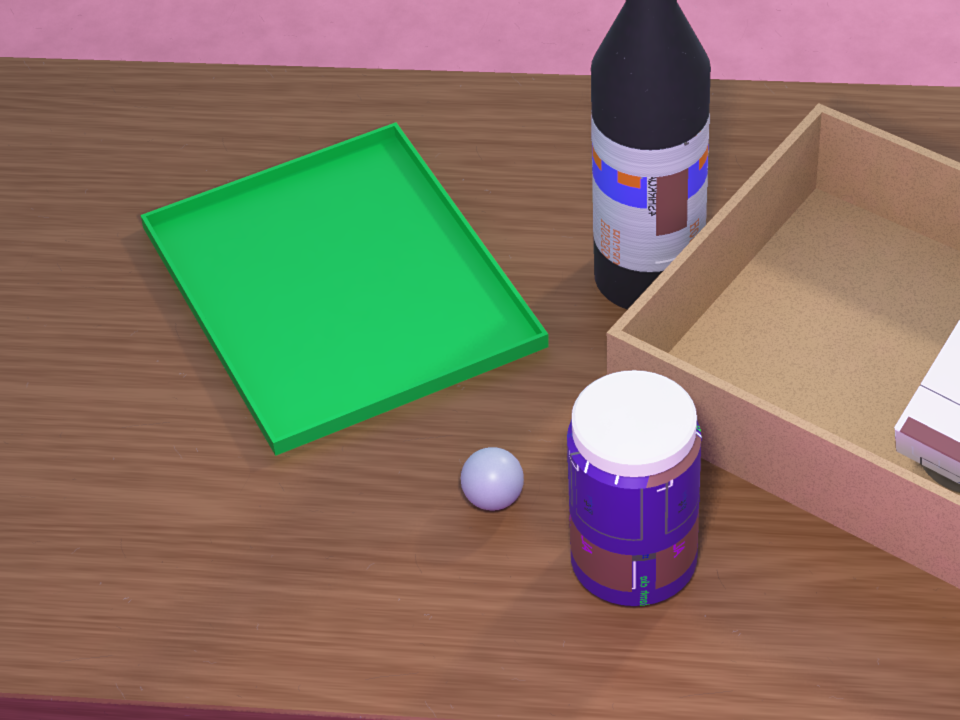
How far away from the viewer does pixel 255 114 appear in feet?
5.900

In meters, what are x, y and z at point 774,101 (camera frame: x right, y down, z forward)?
(0.217, -0.191, 1.781)

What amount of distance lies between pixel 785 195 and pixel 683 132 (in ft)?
0.546

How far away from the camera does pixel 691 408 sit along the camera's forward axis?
55.13 inches

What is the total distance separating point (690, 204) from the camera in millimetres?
1581

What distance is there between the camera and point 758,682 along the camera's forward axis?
143.6 cm

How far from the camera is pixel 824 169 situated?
1.696 meters

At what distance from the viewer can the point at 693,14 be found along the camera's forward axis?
3009mm

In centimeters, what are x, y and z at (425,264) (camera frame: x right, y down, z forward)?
(-3.8, -6.6, 168.0)

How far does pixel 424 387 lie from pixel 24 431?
0.873 feet

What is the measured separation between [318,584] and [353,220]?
0.320m

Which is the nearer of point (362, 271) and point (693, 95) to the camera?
point (693, 95)

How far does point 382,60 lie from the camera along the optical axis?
2.977m

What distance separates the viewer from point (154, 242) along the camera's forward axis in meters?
1.700

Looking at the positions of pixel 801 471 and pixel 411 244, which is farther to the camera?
pixel 411 244

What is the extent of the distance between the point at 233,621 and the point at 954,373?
1.524ft

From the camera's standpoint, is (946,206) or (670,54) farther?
(946,206)
